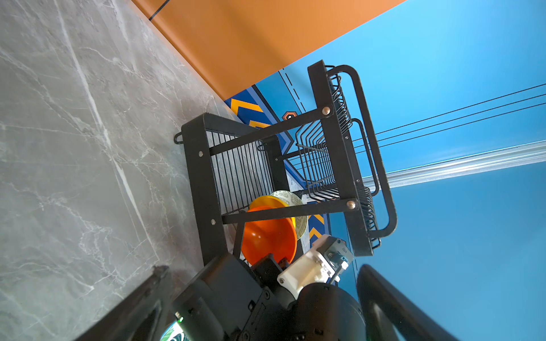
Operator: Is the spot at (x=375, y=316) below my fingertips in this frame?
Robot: yes
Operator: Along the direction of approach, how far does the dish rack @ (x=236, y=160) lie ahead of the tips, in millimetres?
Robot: 345 millimetres
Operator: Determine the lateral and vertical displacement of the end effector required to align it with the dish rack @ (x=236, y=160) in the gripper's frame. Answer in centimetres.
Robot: left 7.2 centimetres / down 10.0 centimetres
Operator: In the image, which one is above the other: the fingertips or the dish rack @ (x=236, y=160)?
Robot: the dish rack @ (x=236, y=160)
